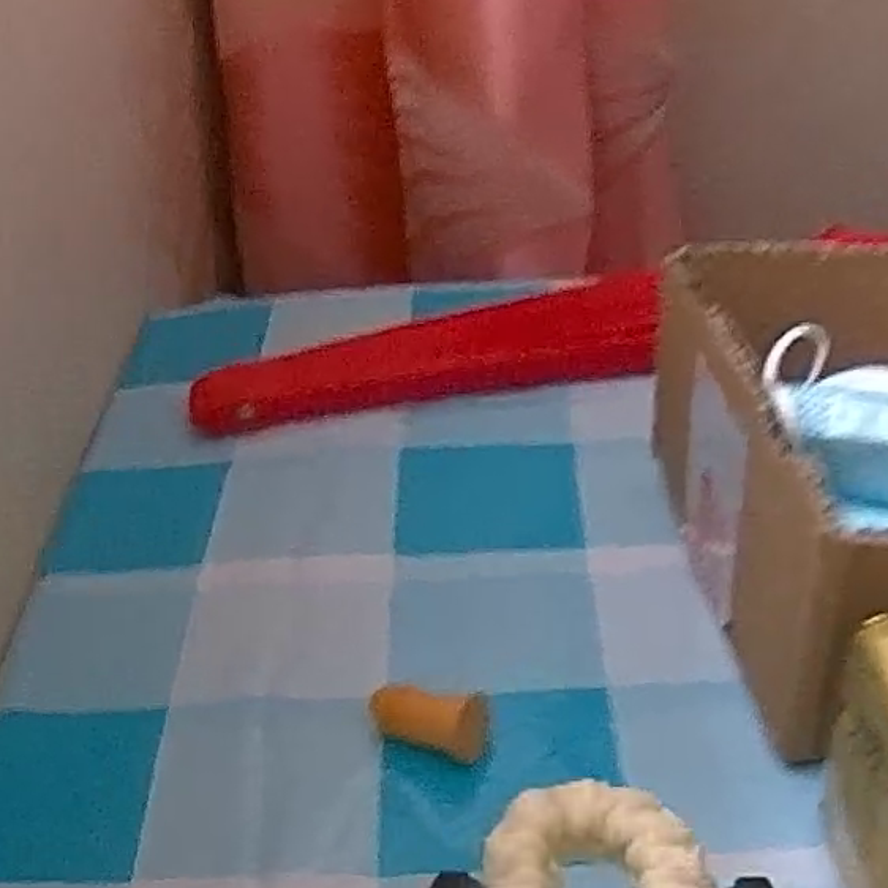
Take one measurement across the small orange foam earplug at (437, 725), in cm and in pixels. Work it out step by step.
Actual size ≈ 2.8 cm
Endpoints: (371, 718), (489, 731)
Size in pixels = √((489 − 371)² + (731 − 718)²) = 119 px
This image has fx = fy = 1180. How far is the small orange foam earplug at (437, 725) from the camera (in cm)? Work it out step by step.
Depth = focal length × actual size ÷ size in pixels = 1180 × 2.8 ÷ 119 = 27.8 cm
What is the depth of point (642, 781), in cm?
26.1
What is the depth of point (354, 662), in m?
0.289
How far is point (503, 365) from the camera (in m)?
0.387
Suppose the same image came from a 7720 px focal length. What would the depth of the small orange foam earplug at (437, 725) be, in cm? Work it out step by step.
Depth = focal length × actual size ÷ size in pixels = 7720 × 2.8 ÷ 119 = 181.6 cm
